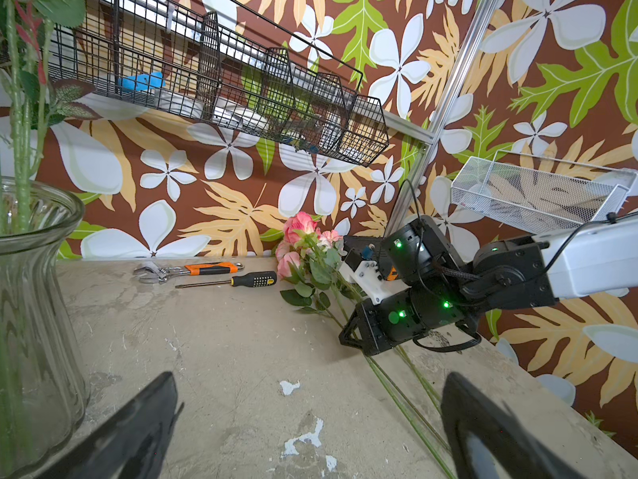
How far is the vase @ (7, 380) in front of your fingers, counting only the gripper's forward direction? approx. 68 millimeters
left shift needed to align gripper with the vase @ (7, 380)? Yes or no? yes
